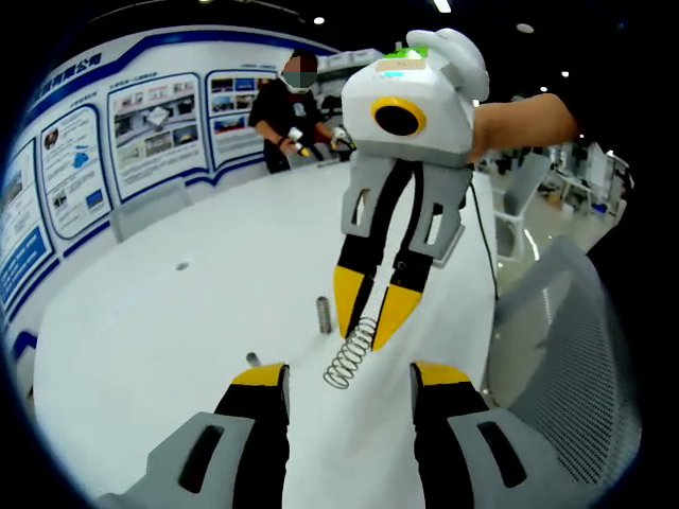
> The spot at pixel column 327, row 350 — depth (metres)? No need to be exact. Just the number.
0.26
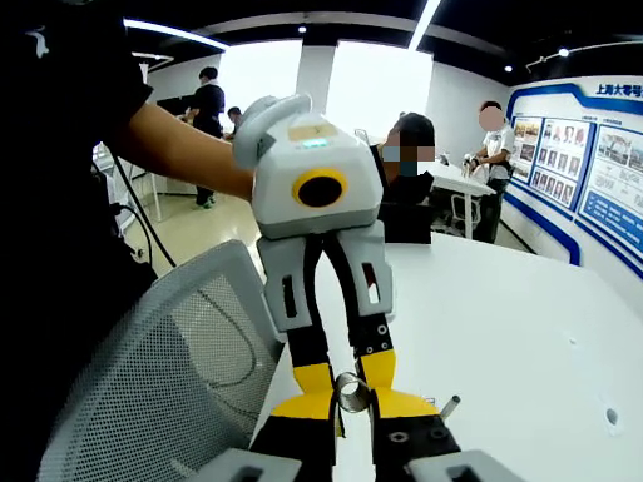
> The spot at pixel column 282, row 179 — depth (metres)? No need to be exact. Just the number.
0.13
